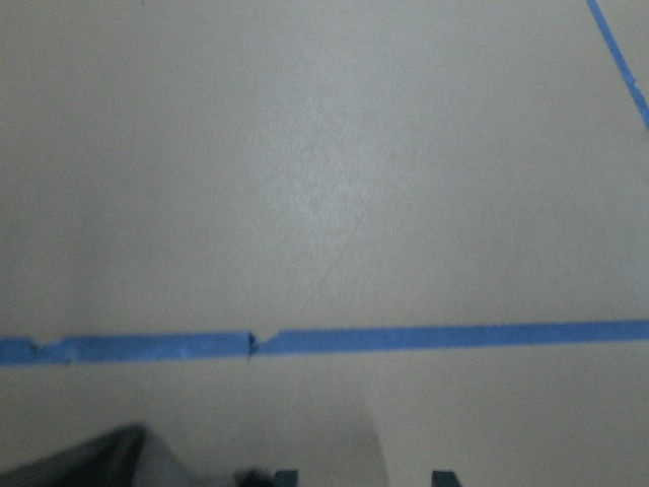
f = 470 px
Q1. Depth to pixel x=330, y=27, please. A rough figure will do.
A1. It's 11 in away.

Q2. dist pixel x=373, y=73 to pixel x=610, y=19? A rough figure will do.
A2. roughly 9 in

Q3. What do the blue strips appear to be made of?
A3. They appear to be made of adhesive tape.

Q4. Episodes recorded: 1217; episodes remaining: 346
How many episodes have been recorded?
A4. 1217 episodes

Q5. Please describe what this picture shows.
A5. The picture shows a plain, pale surface marked with strips of blue tape, with a dark, blurry object at the lower left and two small dark tips at the bottom edge.

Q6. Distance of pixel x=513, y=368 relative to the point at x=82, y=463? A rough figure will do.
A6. The distance is about 7 in.

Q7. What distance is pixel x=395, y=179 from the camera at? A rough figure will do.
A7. 10 in or so.

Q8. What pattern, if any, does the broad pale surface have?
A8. None; it is plain.

